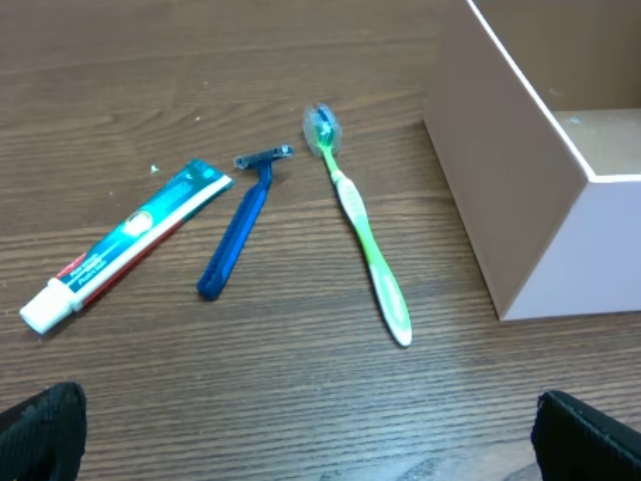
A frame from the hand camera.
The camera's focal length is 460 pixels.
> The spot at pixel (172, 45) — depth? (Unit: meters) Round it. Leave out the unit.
0.43
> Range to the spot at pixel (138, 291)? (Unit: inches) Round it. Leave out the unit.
10
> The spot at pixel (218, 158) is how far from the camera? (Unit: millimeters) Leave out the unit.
329
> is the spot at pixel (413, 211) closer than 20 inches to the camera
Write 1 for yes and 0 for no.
1
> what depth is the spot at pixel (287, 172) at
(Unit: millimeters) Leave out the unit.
320
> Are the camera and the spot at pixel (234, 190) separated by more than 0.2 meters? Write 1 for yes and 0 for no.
1
